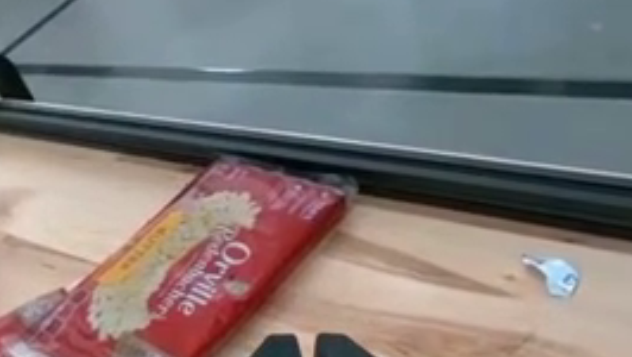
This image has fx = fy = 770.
Input: What's the distance from my viewpoint to pixel (364, 103) in meters? No need to be exact.
Output: 2.2
Input: I want to know how far pixel (533, 139) is from the camera. Use meters. No need to be exact.
Output: 1.9
Input: Pixel (566, 77) and pixel (435, 41): which is further from the camera?
Output: pixel (435, 41)
Input: How far does the camera sit from pixel (371, 51) in meters? No need to be exact.
Output: 2.5
Input: How do pixel (597, 60) and pixel (426, 189) compare, which is closer to the camera?
Output: pixel (426, 189)
